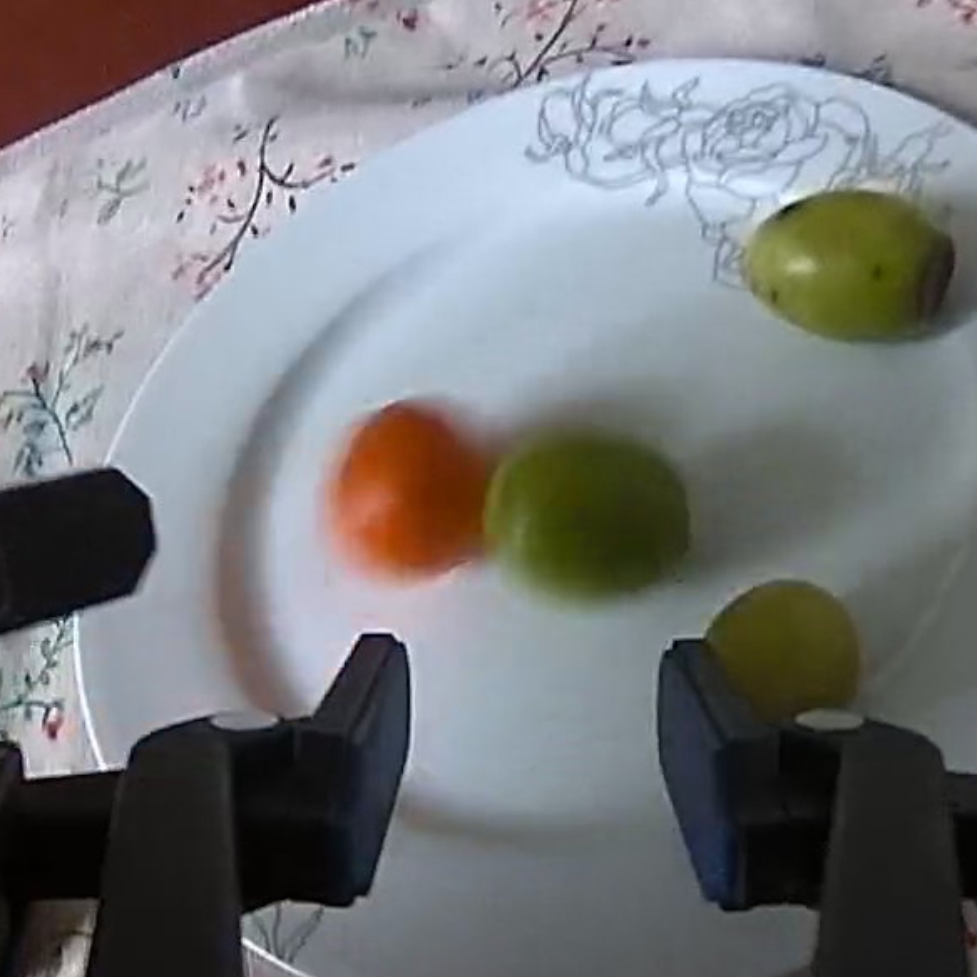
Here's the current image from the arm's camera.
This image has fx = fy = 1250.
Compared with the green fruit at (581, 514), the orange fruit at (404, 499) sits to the left in the photo.
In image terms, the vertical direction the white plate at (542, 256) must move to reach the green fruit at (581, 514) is down.
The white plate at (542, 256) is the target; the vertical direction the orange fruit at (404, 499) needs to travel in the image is up.
